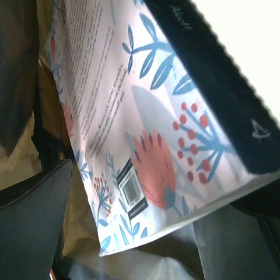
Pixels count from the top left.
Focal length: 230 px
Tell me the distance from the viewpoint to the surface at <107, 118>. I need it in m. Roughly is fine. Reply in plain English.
Measured from the camera, the surface at <107, 118> is 0.11 meters away.
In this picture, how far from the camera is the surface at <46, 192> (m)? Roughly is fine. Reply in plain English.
From the look of it, the surface at <46, 192> is 0.11 meters from the camera.
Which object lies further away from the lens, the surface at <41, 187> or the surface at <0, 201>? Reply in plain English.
Of the two, the surface at <41, 187> and the surface at <0, 201>, the farther is the surface at <41, 187>.
